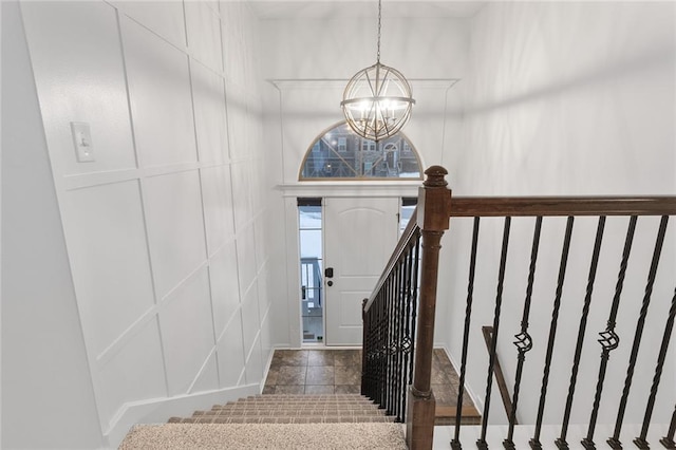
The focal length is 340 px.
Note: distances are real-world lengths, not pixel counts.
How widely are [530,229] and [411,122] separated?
81.2 inches

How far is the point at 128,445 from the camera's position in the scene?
1.27m

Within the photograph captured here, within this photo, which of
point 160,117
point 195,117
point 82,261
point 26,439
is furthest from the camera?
point 195,117

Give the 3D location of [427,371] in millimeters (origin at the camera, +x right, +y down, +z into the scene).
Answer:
(289, 474, 1097)

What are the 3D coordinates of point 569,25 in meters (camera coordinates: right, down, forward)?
(1.43, -1.23, 2.09)

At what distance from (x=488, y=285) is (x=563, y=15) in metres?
2.24

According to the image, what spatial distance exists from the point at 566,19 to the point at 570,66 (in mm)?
301

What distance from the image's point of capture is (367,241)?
4.36 m

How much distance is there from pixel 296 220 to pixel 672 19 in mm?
3480

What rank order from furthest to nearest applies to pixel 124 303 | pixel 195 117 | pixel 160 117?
pixel 195 117 > pixel 160 117 > pixel 124 303

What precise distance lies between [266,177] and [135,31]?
266 centimetres

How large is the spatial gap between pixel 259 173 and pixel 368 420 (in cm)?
282

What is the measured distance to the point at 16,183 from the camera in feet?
2.92

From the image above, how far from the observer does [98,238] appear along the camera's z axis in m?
1.21

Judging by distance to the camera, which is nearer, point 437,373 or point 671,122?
point 671,122

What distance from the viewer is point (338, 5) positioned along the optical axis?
3375 millimetres

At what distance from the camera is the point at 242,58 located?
304 cm

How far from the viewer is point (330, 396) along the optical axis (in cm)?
272

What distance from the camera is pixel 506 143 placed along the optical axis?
2.95 m

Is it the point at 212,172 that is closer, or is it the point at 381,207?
the point at 212,172

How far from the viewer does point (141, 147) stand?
4.84 ft

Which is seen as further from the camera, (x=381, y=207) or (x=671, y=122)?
(x=381, y=207)

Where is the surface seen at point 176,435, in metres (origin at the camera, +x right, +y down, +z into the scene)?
(-0.61, 0.79, 1.27)
